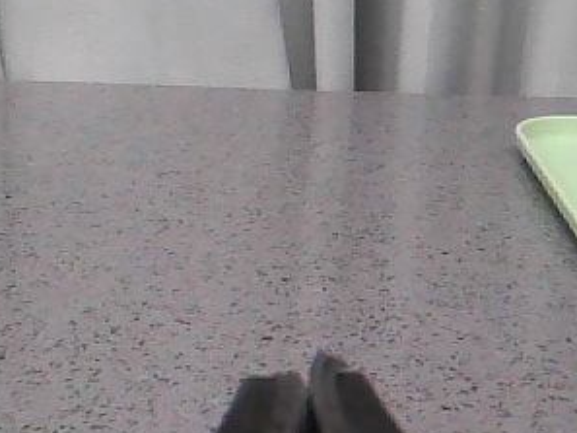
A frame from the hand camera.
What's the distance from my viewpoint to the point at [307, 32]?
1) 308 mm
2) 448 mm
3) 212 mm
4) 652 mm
4)
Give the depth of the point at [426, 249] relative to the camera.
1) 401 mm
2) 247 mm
1)
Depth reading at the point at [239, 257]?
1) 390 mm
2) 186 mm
1)
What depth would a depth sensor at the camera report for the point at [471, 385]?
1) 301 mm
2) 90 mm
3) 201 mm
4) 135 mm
1)
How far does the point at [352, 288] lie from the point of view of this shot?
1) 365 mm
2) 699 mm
1)
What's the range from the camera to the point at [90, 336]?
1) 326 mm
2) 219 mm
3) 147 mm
1)
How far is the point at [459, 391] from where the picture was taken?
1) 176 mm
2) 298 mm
2)
